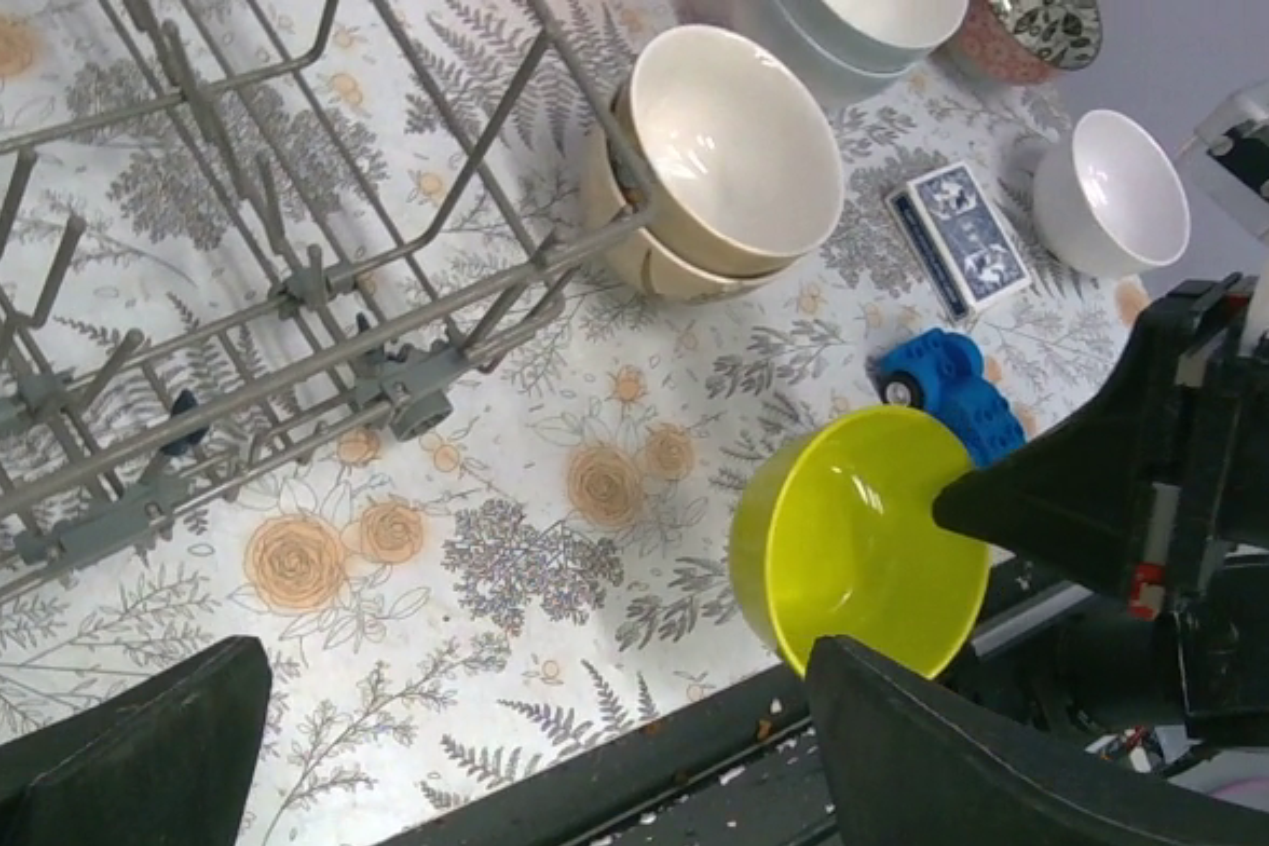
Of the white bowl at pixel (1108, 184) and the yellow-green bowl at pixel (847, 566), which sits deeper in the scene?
The white bowl
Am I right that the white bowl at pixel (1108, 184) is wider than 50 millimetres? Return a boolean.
True
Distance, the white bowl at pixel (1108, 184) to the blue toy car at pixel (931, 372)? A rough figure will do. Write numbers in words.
Two hundred forty-five millimetres
